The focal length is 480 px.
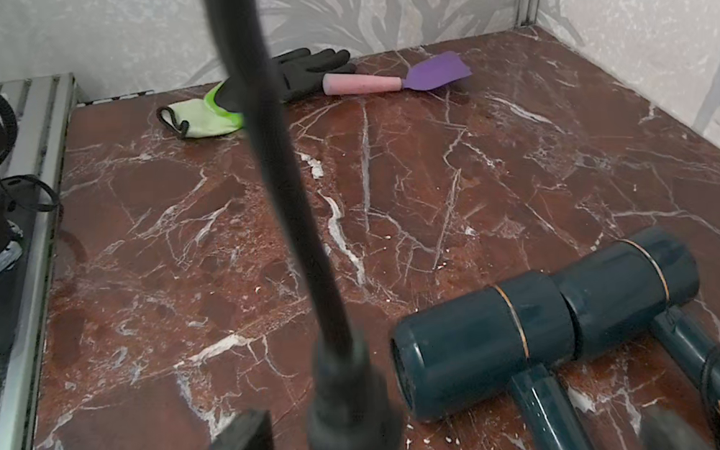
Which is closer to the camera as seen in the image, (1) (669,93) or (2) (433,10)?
(1) (669,93)

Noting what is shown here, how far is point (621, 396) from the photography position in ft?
1.131

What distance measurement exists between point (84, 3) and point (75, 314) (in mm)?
415

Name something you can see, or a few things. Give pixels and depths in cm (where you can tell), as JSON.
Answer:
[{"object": "thick black cable", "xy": [256, 93]}, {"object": "glove", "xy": [205, 115], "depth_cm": 60.3}, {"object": "purple spatula", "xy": [412, 78], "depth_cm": 64.9}]

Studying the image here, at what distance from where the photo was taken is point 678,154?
527 millimetres

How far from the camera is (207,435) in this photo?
0.361 meters

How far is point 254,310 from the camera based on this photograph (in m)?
0.425

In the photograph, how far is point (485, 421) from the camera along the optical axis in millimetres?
345

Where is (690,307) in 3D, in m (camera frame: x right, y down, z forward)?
(0.287, 0.068, 0.386)

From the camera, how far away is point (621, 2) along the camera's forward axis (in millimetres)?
641

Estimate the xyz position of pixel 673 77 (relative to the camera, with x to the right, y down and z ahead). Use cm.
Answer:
(44.3, -19.1, 59.7)

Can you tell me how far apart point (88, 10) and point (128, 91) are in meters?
0.113

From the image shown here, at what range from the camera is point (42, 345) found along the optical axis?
437mm

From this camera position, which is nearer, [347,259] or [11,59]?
[347,259]

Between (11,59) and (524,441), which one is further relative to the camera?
(11,59)

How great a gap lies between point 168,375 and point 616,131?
0.531 m

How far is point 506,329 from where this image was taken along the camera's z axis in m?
0.318

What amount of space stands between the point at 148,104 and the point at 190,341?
0.349 metres
